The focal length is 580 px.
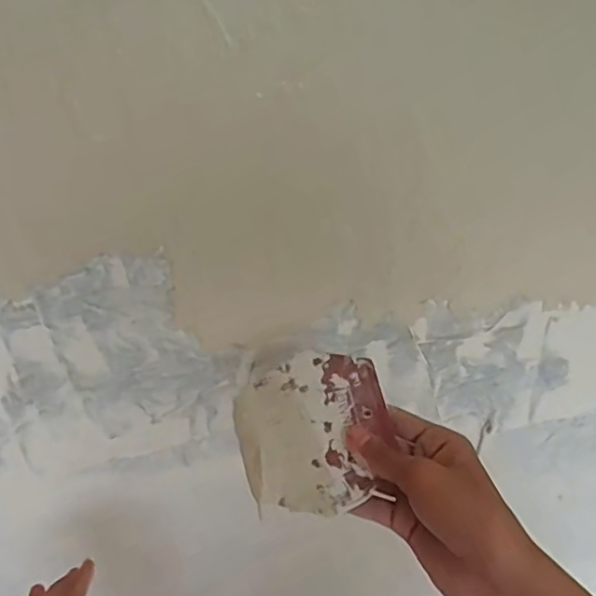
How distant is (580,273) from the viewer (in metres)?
0.484

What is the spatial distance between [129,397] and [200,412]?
61mm

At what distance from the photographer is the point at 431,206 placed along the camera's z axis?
44.9 centimetres

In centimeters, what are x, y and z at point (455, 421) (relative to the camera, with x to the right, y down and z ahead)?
(14.6, 11.5, 53.9)

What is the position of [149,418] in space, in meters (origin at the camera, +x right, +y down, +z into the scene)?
(-0.127, 0.103, 0.500)

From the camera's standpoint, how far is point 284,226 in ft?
1.432

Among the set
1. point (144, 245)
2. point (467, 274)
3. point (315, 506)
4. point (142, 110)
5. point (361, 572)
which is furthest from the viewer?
point (361, 572)

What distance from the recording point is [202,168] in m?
0.407

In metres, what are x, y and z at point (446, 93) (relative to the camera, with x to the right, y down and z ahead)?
(0.103, -0.142, 0.405)

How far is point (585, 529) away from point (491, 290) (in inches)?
12.82

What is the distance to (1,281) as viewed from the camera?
1.417 ft

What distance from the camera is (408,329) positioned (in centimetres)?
49.1

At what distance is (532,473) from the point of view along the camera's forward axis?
575 mm

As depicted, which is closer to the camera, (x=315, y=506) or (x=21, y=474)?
(x=315, y=506)

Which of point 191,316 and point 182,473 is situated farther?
point 182,473

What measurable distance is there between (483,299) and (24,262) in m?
0.363

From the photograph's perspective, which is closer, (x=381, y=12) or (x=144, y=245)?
(x=381, y=12)

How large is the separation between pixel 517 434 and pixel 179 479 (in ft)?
1.046

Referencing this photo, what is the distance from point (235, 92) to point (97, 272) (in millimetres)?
167

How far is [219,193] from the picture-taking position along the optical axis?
41.7 centimetres

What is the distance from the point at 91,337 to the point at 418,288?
26.5 centimetres

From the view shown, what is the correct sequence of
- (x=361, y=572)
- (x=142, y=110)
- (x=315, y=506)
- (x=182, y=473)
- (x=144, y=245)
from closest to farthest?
1. (x=315, y=506)
2. (x=142, y=110)
3. (x=144, y=245)
4. (x=182, y=473)
5. (x=361, y=572)

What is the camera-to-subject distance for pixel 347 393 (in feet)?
1.236
